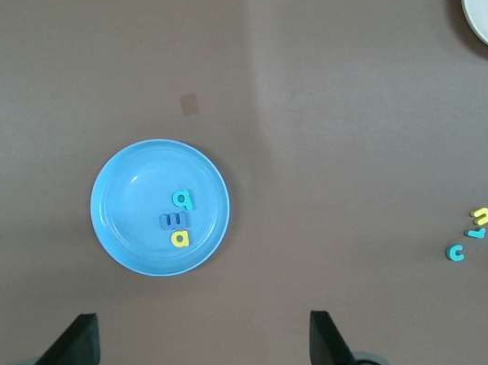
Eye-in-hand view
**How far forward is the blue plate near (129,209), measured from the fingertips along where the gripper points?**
around 364 mm

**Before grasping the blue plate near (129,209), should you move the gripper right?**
no

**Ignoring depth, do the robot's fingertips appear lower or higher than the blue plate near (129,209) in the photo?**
lower

